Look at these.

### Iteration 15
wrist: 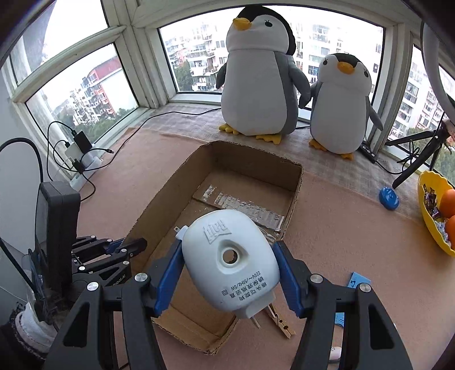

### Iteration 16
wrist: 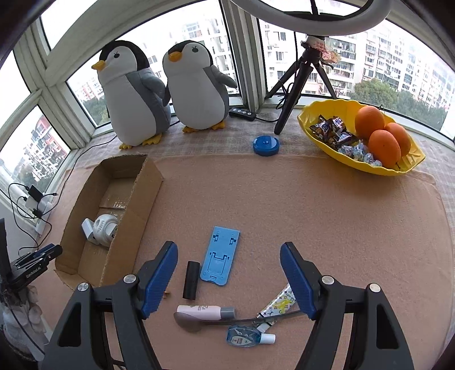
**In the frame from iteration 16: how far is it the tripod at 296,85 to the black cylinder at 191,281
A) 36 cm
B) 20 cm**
A) 36 cm


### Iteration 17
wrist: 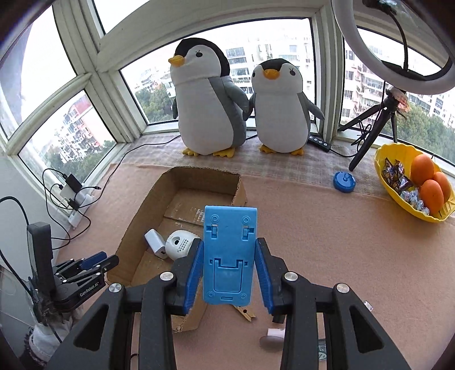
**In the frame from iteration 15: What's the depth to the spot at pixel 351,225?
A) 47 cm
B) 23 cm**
B) 23 cm

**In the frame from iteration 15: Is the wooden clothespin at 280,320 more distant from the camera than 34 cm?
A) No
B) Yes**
A) No

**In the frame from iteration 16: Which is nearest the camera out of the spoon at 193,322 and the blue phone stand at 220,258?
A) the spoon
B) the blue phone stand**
A) the spoon

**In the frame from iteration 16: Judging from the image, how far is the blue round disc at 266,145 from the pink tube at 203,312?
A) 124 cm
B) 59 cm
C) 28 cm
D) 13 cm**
C) 28 cm

